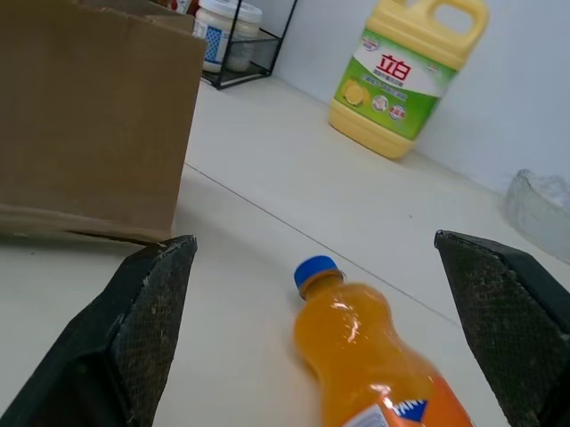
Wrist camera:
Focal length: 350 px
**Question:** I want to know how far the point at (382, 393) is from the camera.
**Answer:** 147 millimeters or so.

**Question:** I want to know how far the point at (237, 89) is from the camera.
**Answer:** 528 millimeters or so.

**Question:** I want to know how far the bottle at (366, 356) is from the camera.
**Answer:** 162 millimeters or so.

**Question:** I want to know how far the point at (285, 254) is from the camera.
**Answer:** 266 millimeters or so.

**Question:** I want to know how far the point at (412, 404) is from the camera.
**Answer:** 143 millimeters or so.

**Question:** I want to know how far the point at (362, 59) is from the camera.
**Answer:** 484 millimeters or so.

